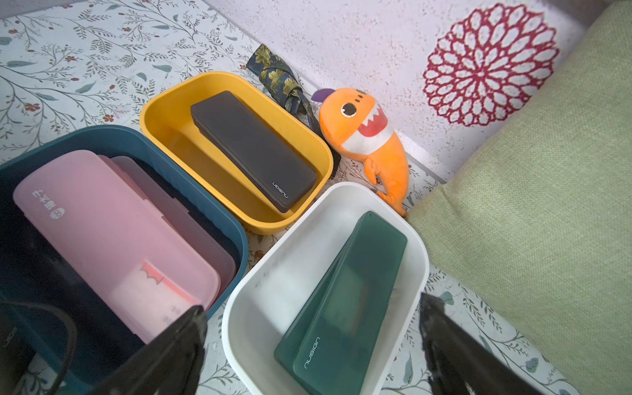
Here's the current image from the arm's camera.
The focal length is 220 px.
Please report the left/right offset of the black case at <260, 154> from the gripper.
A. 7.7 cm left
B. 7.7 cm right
A
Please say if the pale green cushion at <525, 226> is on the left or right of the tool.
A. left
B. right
B
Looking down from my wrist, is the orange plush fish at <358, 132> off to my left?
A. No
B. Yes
A
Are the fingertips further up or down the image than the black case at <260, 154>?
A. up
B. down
B
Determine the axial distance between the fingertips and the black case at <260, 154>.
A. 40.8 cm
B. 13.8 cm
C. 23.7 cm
C
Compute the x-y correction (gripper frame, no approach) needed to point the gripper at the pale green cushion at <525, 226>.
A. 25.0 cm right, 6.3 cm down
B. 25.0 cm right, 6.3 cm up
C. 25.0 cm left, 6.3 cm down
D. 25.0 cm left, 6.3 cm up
A
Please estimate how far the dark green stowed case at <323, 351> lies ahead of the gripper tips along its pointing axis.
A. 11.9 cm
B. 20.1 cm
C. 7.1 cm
C
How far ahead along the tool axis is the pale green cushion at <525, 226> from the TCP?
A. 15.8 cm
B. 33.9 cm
A
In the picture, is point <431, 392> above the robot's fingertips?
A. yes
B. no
B
